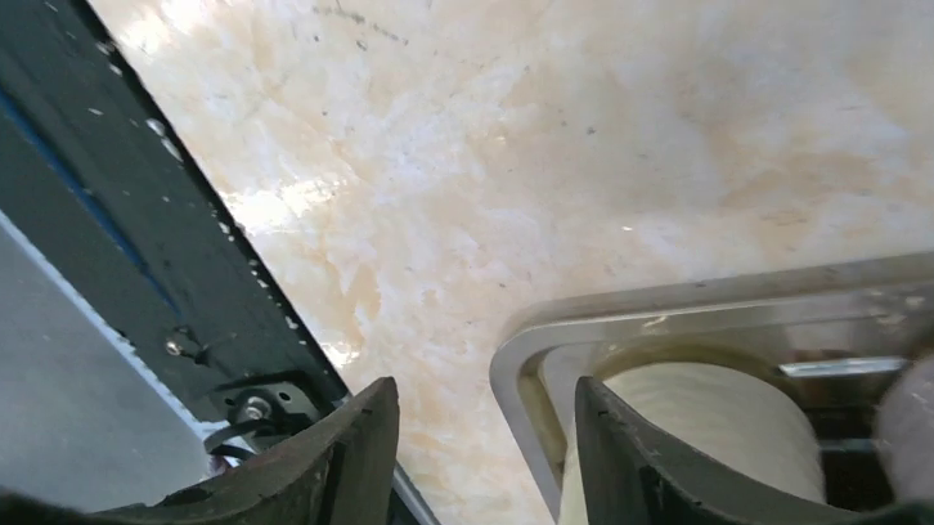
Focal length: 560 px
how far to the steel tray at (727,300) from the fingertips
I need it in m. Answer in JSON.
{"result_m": 0.104}
